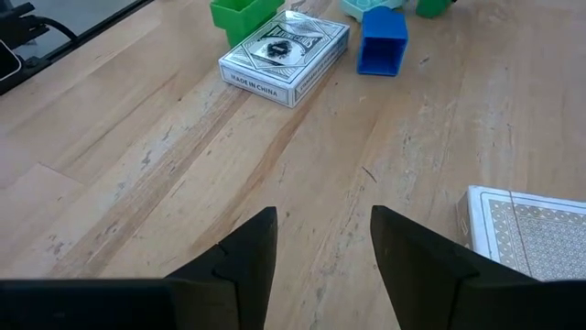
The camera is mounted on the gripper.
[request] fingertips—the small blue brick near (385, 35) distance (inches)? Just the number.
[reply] 6.2
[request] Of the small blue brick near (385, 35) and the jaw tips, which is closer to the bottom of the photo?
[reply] the jaw tips
